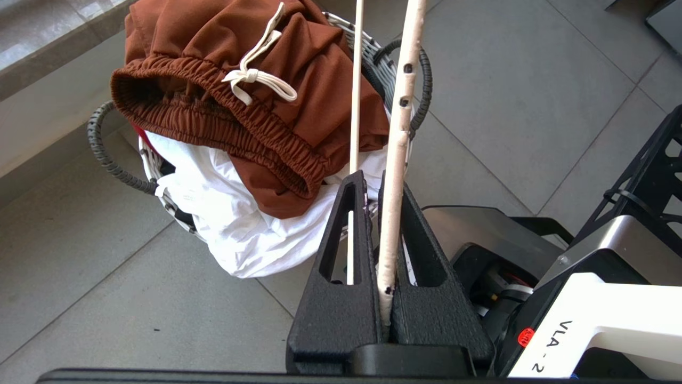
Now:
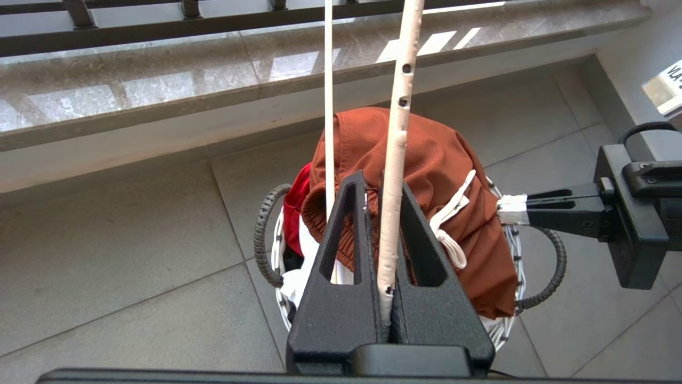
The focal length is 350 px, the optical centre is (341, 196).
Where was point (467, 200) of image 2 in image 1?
[278, 33]
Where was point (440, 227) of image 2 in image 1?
[249, 66]
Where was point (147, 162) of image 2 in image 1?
[52, 151]
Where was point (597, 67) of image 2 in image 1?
out of view
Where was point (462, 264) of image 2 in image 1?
[292, 96]
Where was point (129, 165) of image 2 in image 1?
[34, 160]
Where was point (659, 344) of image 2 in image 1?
[636, 137]
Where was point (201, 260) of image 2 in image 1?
[148, 221]
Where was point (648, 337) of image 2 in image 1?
[623, 134]
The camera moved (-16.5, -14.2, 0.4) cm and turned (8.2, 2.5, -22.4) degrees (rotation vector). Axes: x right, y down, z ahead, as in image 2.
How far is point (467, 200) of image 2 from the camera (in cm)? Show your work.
In image 1: (278, 33)
Lens distortion: small
Corrected for the turn = (278, 33) rotated by (-8.2, -2.5, 22.4) degrees = (321, 75)
Disparity in x = 321 - 467 = -146 px
Pixels from centre = 321 - 341 = -20 px
Depth = (focal length · move right - pixels from centre · move ahead) / disparity = (350 · (-16.5) - (-20) · 0.4) / (-146) = (-5775 - (-8)) / (-146) = -5767 / (-146) = 39.5 cm
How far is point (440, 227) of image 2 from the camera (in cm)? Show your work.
In image 1: (249, 66)
Lens distortion: small
Corrected for the turn = (249, 66) rotated by (-8.2, -2.5, 22.4) degrees = (283, 92)
Disparity in x = 283 - 440 = -157 px
Pixels from centre = 283 - 341 = -58 px
Depth = (focal length · move right - pixels from centre · move ahead) / disparity = (350 · (-16.5) - (-58) · 0.4) / (-157) = (-5775 - (-23.2)) / (-157) = -5751.8 / (-157) = 36.6 cm
